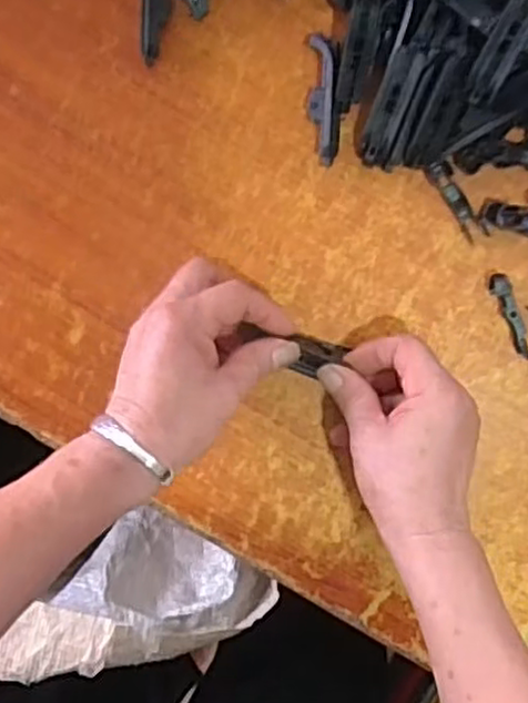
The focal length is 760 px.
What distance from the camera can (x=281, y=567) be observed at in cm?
49.8

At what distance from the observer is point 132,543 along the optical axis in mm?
597

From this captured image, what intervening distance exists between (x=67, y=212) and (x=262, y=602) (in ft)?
0.97

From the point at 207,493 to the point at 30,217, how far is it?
0.21m

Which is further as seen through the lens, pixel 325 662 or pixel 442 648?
pixel 325 662

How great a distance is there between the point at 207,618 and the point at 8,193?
12.40 inches

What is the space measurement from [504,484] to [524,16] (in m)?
0.28

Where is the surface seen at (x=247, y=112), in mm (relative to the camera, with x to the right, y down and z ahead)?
(-10, -148, 468)

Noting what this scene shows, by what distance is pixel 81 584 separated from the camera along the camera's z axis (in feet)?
1.86

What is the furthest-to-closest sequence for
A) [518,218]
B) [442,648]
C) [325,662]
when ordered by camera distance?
[325,662] → [518,218] → [442,648]

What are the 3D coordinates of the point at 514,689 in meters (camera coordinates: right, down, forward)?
(0.115, 0.155, 0.347)

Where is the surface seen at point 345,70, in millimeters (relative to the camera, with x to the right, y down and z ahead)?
(48, -167, 444)

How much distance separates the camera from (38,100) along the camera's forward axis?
474 mm

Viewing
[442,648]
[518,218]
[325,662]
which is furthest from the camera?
[325,662]

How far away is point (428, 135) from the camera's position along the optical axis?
44.1cm

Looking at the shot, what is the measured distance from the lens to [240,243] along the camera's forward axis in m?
0.48

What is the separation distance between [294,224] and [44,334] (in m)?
0.17

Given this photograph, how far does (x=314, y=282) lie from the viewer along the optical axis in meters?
0.48

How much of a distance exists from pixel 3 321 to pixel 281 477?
0.664ft

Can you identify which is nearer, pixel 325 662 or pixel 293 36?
pixel 293 36

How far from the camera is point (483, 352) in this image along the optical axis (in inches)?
18.67

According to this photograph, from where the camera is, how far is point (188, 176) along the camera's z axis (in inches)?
18.68

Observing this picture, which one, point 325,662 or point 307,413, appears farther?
point 325,662
